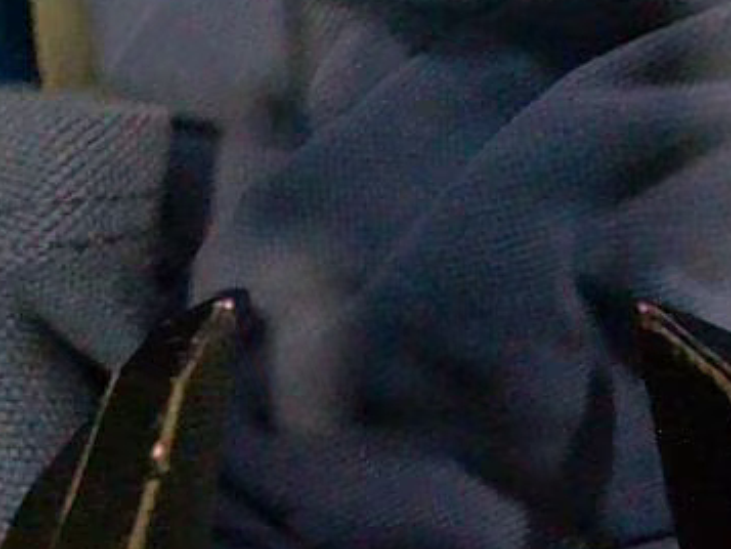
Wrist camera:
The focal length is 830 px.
How far away does the navy clothes seen at (533, 150) sit from the point where this was shot?
Answer: Roughly 106 millimetres
Need depth of the spot at pixel (547, 85) from the camera.
Answer: Roughly 111 millimetres
Based on this photo, what's the distance between the spot at pixel (650, 341) and the navy clothes seen at (533, 150)?
Answer: Roughly 28 millimetres
Quick one: depth of the spot at pixel (498, 509)?
Answer: Roughly 117 millimetres
which is deeper the spot at pixel (46, 320) or the spot at pixel (650, 341)
Answer: The spot at pixel (46, 320)
Using depth, how far is the spot at pixel (437, 187) from the spot at pixel (547, 85)?
Answer: Roughly 20 millimetres
